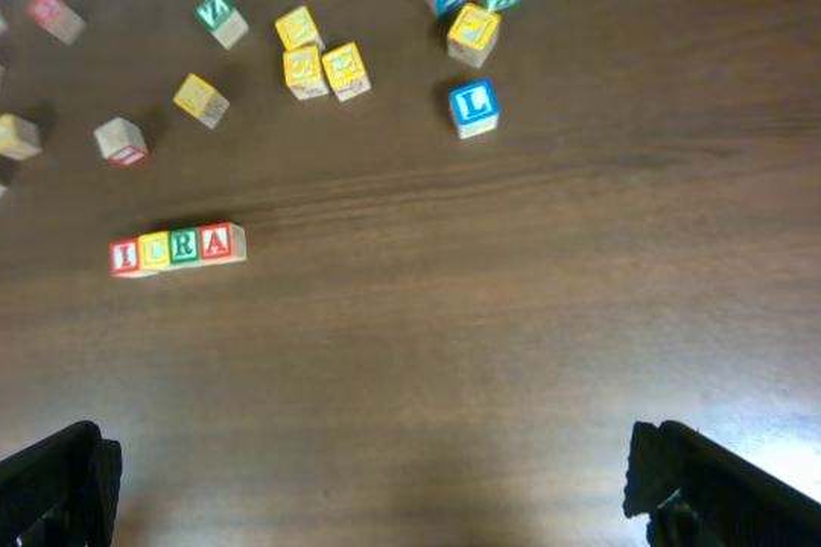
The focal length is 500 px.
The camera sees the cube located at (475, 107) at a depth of 386 mm.
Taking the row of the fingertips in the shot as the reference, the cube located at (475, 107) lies above it.
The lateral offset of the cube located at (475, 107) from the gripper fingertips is 98 mm to the right.
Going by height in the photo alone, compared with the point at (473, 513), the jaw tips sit higher.
